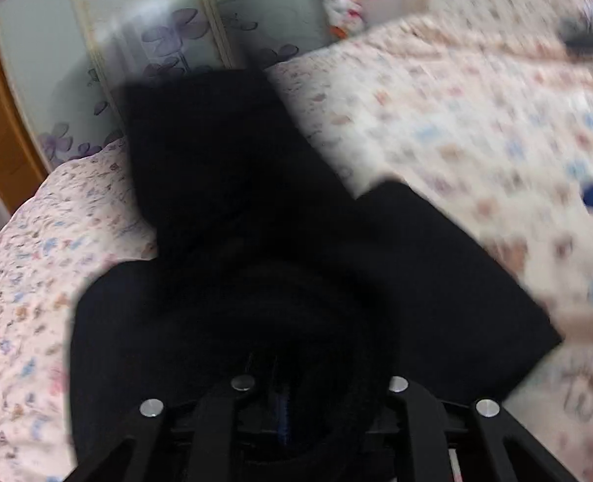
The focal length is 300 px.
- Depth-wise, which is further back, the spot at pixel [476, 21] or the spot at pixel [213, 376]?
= spot at pixel [476, 21]
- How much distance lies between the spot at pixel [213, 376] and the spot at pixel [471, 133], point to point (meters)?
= 0.390
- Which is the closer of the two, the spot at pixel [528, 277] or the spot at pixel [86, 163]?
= spot at pixel [528, 277]
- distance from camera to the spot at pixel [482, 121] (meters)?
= 0.344
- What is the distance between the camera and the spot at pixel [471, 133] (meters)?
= 0.327
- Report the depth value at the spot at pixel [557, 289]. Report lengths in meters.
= 0.146
